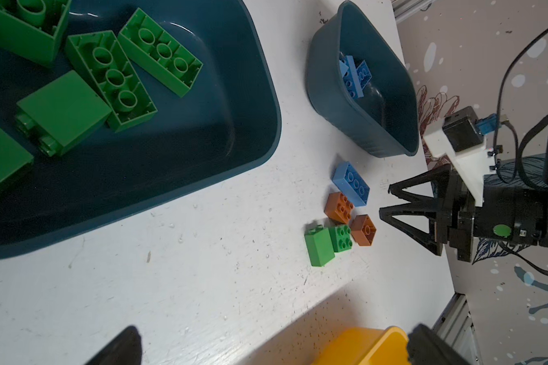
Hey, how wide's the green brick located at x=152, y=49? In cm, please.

about 3.7 centimetres

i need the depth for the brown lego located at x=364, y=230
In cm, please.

about 40.3 centimetres

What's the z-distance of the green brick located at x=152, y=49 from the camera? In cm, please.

about 23.4 centimetres

